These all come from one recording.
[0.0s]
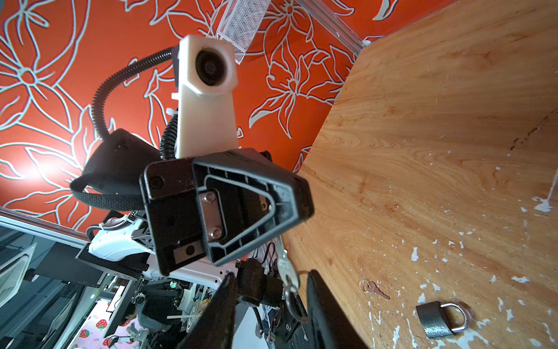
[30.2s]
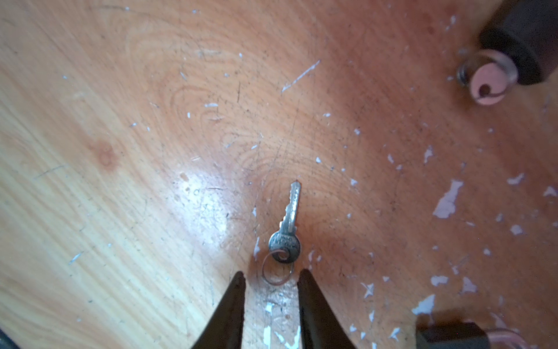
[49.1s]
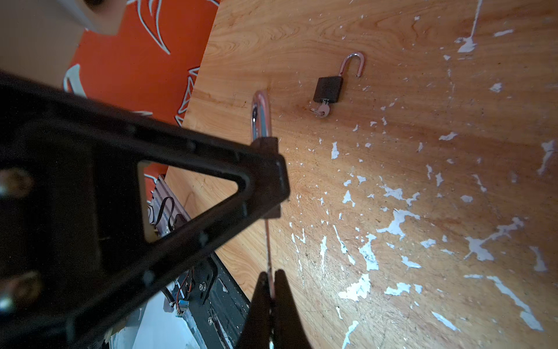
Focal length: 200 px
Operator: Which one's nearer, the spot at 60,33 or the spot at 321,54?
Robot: the spot at 60,33
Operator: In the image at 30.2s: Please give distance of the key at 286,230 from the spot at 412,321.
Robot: 8.3 cm
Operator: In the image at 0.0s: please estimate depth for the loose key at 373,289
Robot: 32.4 cm
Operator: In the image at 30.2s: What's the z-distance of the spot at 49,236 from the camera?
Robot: 10.6 cm
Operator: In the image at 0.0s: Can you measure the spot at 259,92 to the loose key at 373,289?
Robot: 62.4 cm
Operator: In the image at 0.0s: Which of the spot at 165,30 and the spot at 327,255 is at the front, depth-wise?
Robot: the spot at 327,255
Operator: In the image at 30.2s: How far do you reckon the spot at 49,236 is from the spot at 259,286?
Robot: 11.7 cm
